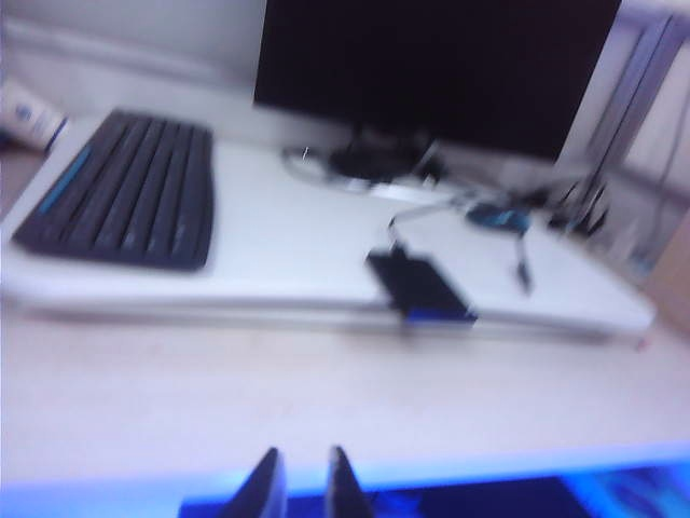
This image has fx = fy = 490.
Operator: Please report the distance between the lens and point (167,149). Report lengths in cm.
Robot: Point (167,149) sits about 63.0 cm away.
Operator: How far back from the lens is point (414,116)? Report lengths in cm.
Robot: Estimated at 77.8 cm.
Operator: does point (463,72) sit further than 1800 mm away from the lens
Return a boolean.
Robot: False
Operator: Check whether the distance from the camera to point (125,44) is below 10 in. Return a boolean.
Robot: False
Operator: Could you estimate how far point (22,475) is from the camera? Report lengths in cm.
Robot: Looks like 29.6 cm.
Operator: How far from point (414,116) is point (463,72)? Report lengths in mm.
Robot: Close to 97 mm.
